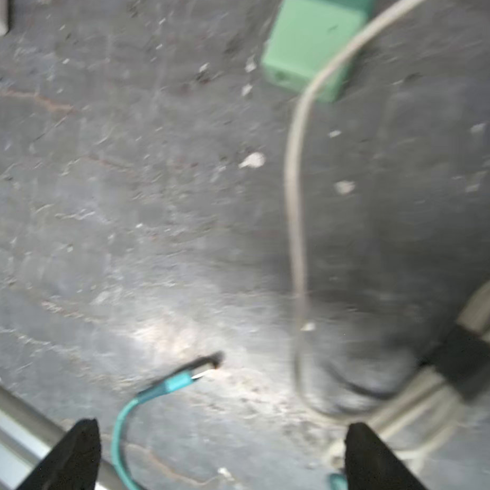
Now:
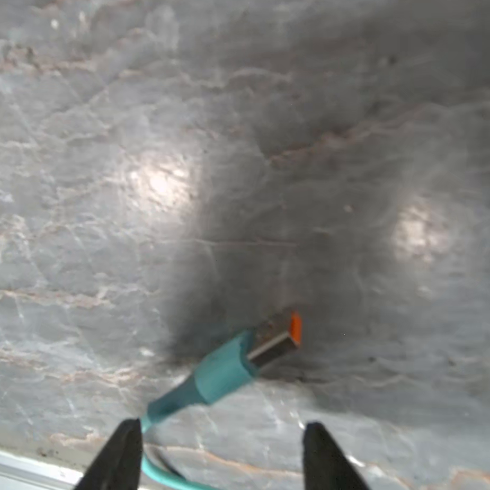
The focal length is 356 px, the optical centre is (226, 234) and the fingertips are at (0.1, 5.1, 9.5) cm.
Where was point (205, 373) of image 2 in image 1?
[169, 389]
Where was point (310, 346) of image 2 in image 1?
[218, 385]
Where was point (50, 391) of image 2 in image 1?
[81, 385]
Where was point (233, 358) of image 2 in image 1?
[184, 383]
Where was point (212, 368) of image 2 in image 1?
[173, 387]
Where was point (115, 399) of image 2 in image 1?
[115, 398]
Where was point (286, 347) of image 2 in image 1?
[207, 383]
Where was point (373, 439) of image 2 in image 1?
[239, 459]
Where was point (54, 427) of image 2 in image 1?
[69, 413]
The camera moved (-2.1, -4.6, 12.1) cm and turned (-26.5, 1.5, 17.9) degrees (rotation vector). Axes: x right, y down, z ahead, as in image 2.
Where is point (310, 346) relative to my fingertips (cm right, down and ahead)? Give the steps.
Match in image 1: (218, 385)
Lens distortion: small, but non-square pixels can throw off triangulation
Estimated depth: about 9.2 cm
Right of the camera: about 2.2 cm
Down from the camera: about 2.7 cm
From the fingertips = (right, down, depth) - fingertips = (2.2, 2.7, 9.2) - (0.1, 5.1, 9.5) = (2.1, -2.4, -0.3) cm
If I closed now, would that point be between the fingertips? no
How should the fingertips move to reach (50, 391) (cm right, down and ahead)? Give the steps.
Match in image 1: (81, 385)
Lens distortion: small
With the camera's turn undone = (81, 385) rotated by (26.5, -1.5, -17.9) degrees = (110, 250)
Parallax in y = 250 - 391 = -141 px
Pixels from centre = 250 - 234 = 16 px
Depth = (focal length * move down - pixels from centre * move ahead) / parallax = (356 * (-4.6) - 16 * 12.1) / (-141) = (-1637.6 - 193.6) / (-141) = -1831.2 / (-141) = 13.0 cm
Right of the camera: about -6.4 cm
Down from the camera: about 5.3 cm
From the fingertips = (right, down, depth) - fingertips = (-6.4, 5.3, 13.0) - (0.1, 5.1, 9.5) = (-6.5, 0.2, 3.5) cm
If I closed now, would that point be between the fingertips? no
